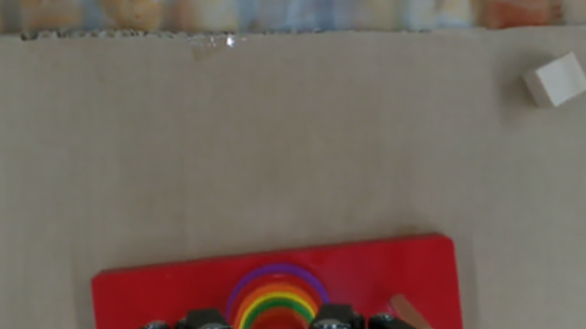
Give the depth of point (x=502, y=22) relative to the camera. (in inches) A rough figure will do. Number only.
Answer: 14
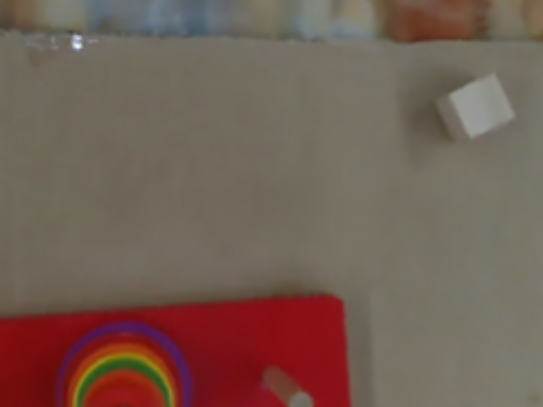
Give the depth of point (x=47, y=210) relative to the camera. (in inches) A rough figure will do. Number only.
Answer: 16
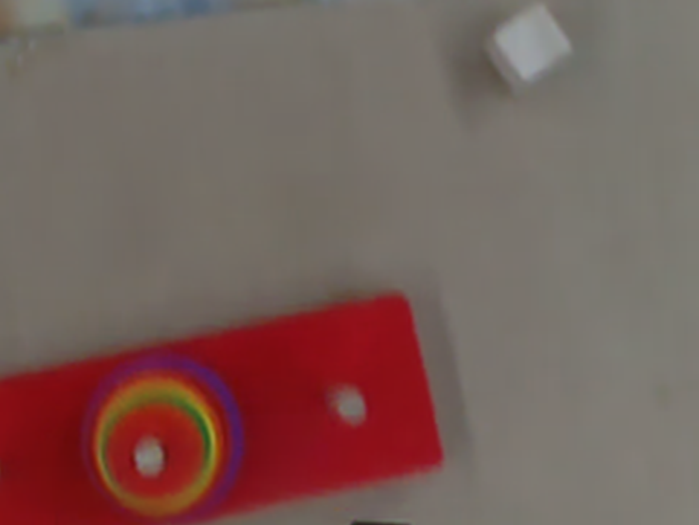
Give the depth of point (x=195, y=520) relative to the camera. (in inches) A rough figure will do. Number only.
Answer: 17
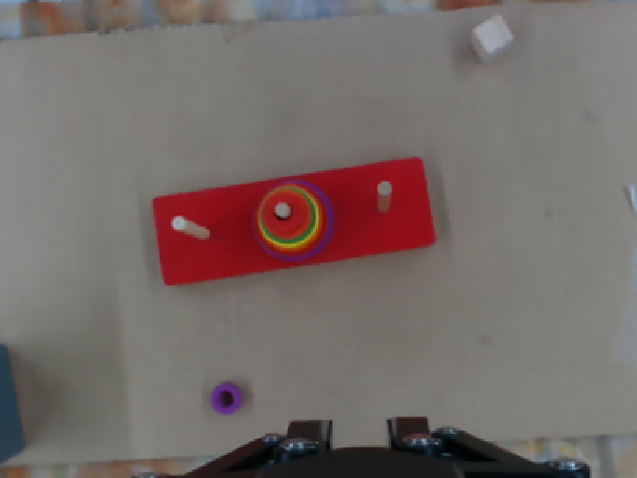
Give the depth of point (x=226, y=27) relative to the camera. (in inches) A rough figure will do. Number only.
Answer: 19
